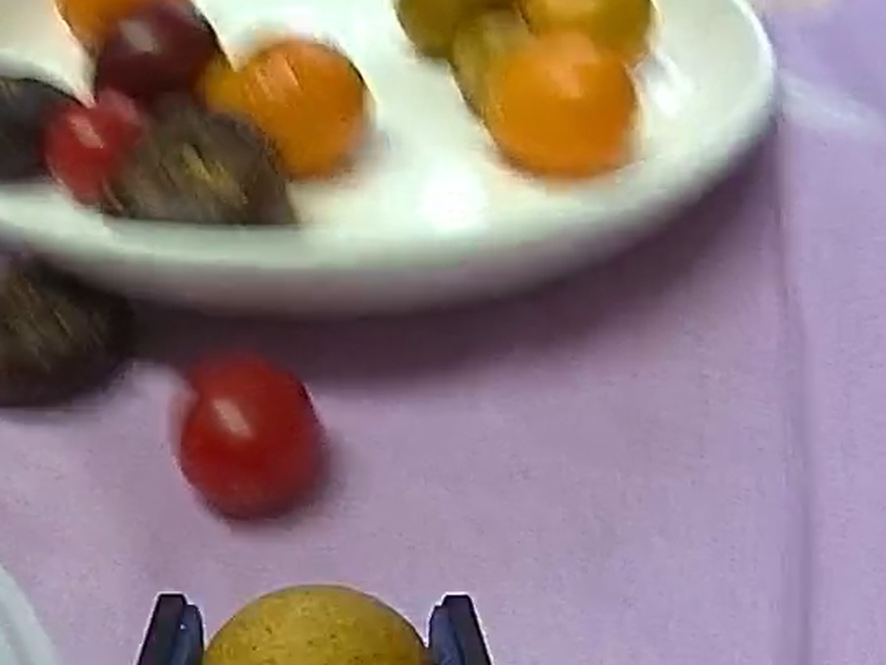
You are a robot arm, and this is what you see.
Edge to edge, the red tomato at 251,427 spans 27 mm.
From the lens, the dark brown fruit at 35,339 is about 212 mm away.
